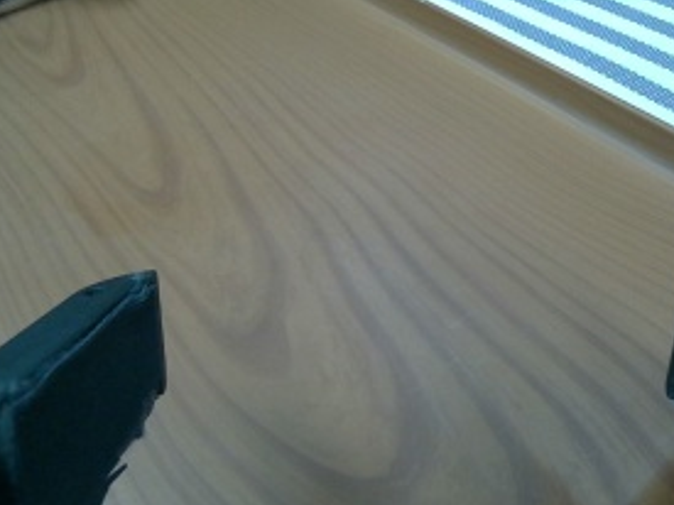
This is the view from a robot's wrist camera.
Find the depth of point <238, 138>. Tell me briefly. Close to 0.207 metres.
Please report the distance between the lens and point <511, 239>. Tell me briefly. Somewhere near 0.163 metres.
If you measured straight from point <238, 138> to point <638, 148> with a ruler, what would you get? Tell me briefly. Just about 0.145 metres.
